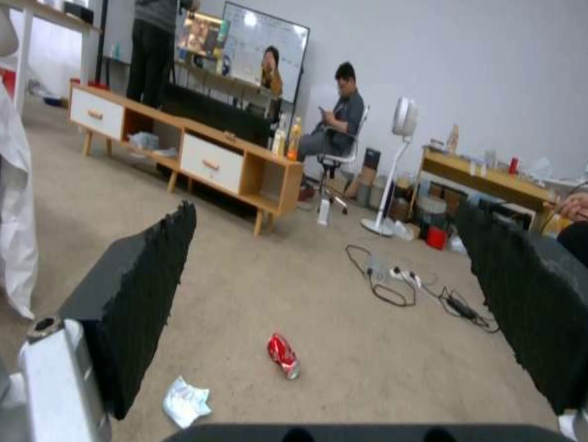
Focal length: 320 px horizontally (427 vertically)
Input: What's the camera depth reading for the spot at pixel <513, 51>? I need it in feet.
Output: 12.8 ft or so.
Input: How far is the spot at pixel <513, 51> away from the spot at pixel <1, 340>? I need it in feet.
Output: roughly 16.5 ft
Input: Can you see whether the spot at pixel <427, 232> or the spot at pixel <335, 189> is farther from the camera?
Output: It's the spot at pixel <335, 189>.
